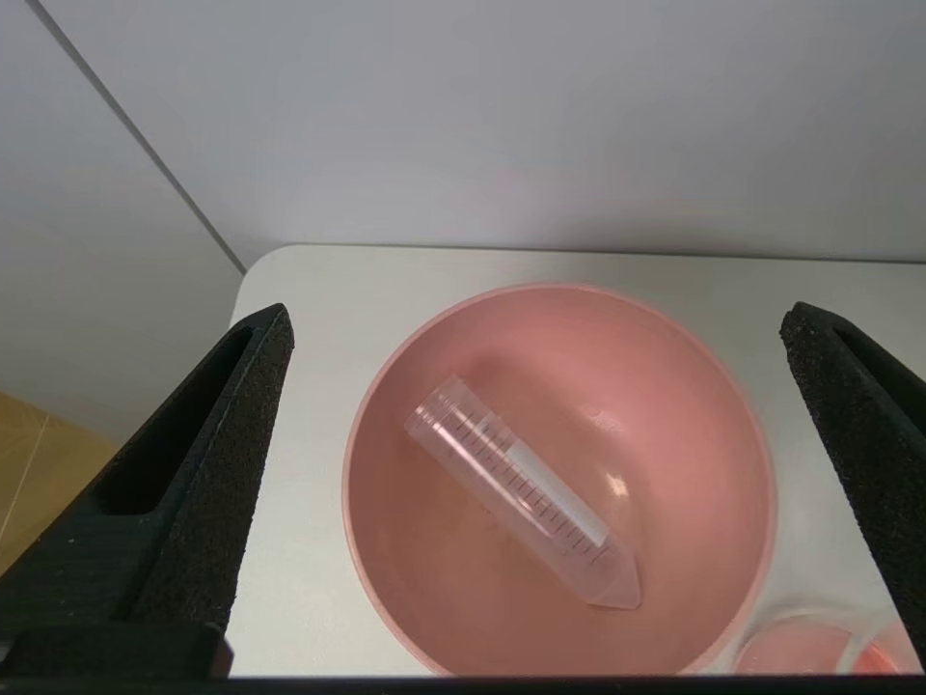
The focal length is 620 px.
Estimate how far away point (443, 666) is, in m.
0.19
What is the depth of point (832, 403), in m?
0.10
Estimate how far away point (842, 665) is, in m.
0.24
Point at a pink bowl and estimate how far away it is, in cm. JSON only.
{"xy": [597, 377], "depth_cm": 27.7}
